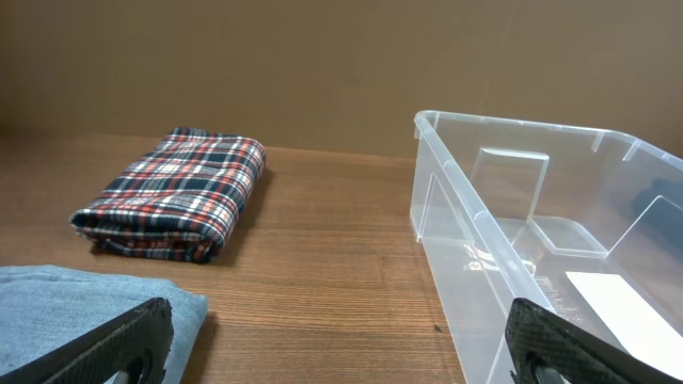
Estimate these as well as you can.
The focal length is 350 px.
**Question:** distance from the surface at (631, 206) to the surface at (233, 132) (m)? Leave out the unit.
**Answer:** 0.582

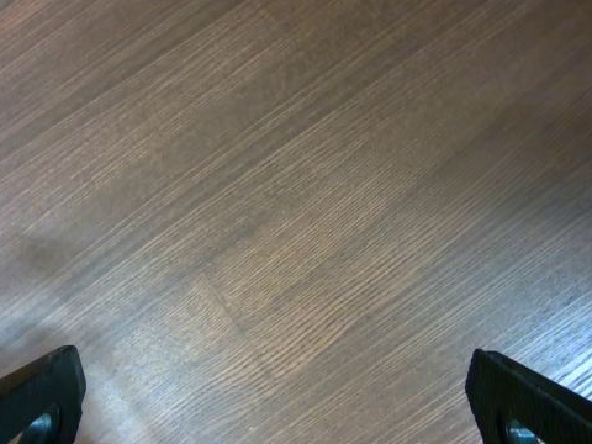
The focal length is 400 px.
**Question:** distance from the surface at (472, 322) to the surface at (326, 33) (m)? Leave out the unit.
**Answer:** 0.250

